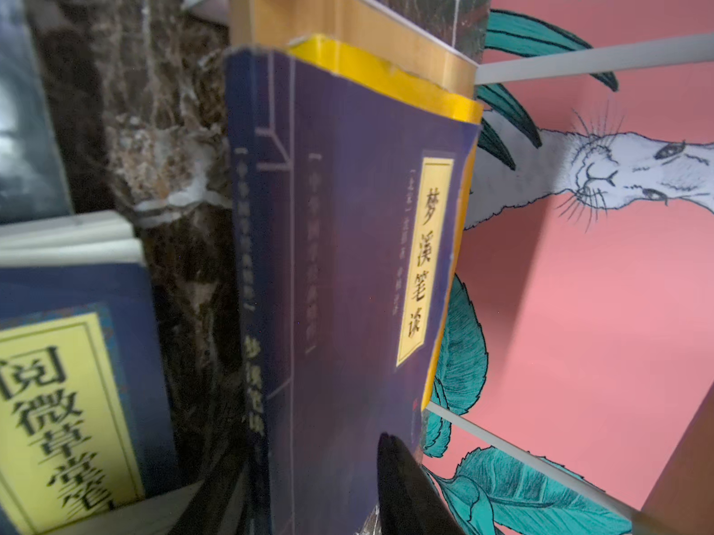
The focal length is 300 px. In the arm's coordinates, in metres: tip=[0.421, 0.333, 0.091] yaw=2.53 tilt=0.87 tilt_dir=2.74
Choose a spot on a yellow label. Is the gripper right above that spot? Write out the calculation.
Yellow label: pixel (437, 167)
Where the gripper would land: (301, 447)
Error right in the image ≈ 0.092 m
Error up in the image ≈ 0.081 m
Image right, in the arm's axes = (cos(yaw), sin(yaw)) = (cos(2.53), sin(2.53)) = (-0.819, 0.574)
Image up, in the arm's axes = (-sin(yaw), cos(yaw)) = (-0.574, -0.819)
Move = error right × image right + error up × image up = 0.092 × (-0.819, 0.574) + 0.081 × (-0.574, -0.819) = (-0.122, -0.014) m
New position = tip + move = (0.421, 0.333) + (-0.122, -0.014) = (0.299, 0.319) m
Length of the move = √((-0.122)² + (-0.014)²) = 0.123 m
Lined up (within 0.02 m)? 0.123 ≥ 0.02, so no
